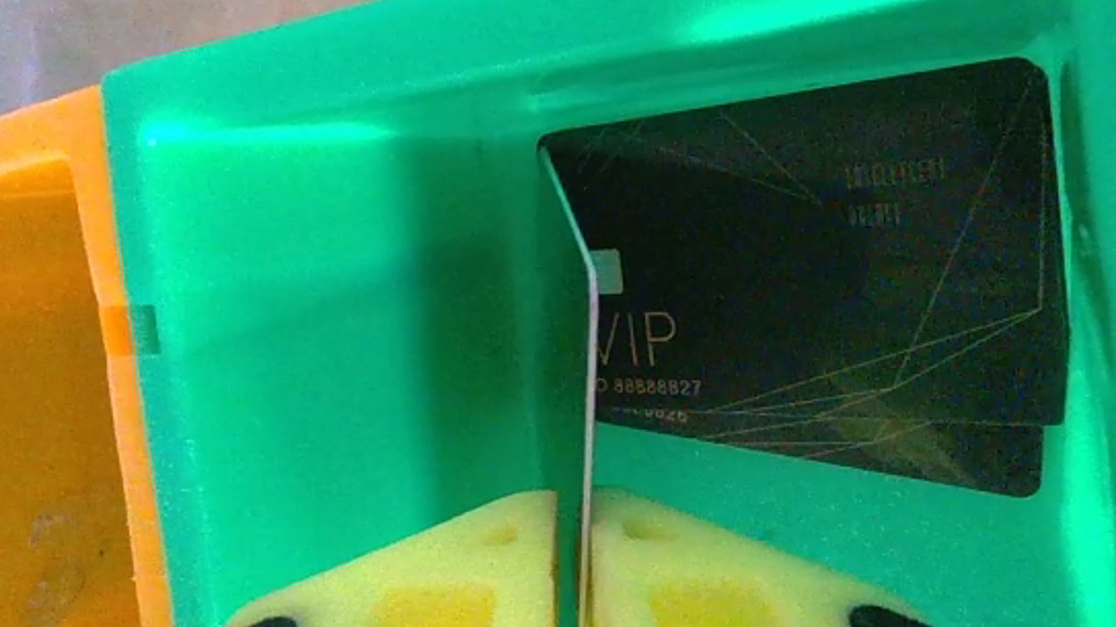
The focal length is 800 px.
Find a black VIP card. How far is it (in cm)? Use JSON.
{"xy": [860, 276], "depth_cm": 12.7}
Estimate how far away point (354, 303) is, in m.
0.126
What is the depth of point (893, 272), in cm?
12.5
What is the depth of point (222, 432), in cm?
10.7
